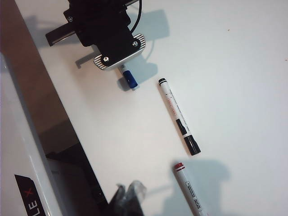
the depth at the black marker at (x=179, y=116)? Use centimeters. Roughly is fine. Close to 36 centimetres.
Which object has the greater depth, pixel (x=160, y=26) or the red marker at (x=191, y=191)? Pixel (x=160, y=26) is the farther one.
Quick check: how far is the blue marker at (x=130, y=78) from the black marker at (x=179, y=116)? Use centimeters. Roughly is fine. Around 11 centimetres, point to point.
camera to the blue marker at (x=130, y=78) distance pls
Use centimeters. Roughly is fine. Around 37 centimetres.
